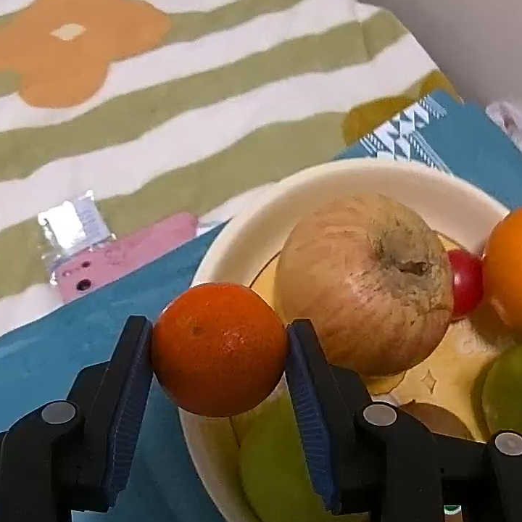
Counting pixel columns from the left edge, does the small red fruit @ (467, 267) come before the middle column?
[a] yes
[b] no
b
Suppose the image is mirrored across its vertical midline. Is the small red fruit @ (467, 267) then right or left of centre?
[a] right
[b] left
b
